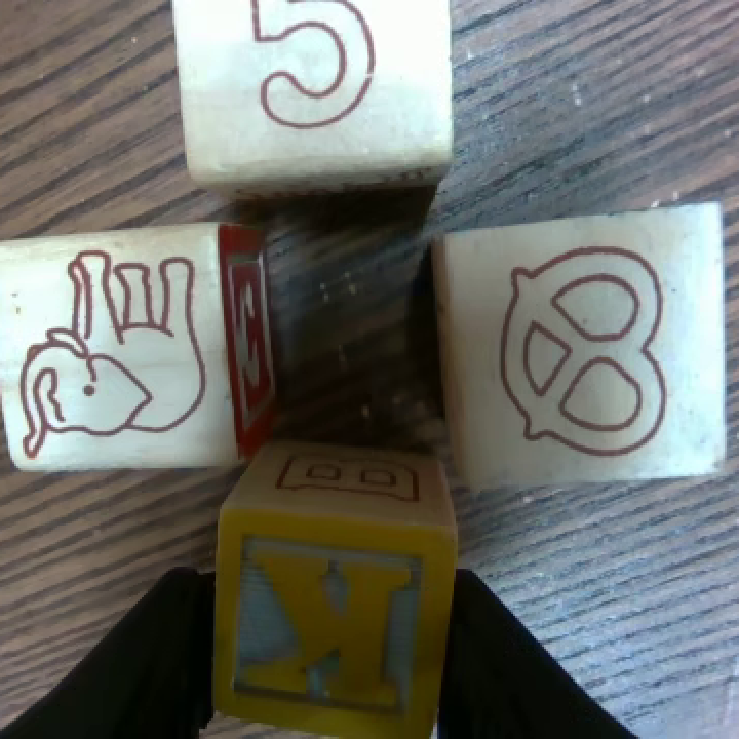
> To grasp the pretzel block at pixel (581, 298), what opening width is needed? Use centimeters. Format: JSON
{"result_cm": 3.0}
> If I'm looking through this camera, how far away is the elephant cube at pixel (126, 308)? Use centimeters. Format: JSON
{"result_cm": 7.9}
